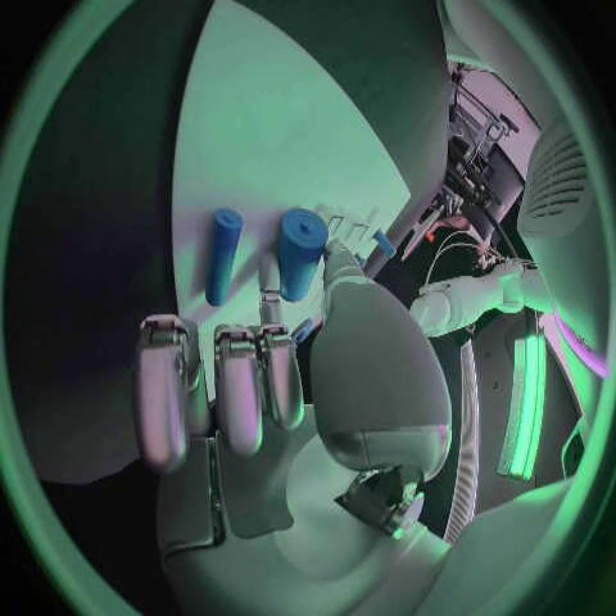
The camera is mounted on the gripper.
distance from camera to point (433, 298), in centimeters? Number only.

35.9

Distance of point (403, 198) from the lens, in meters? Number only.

0.270

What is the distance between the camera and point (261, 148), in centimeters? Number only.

7.1

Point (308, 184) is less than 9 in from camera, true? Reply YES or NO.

YES

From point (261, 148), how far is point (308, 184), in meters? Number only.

0.046

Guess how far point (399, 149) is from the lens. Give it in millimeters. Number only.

149

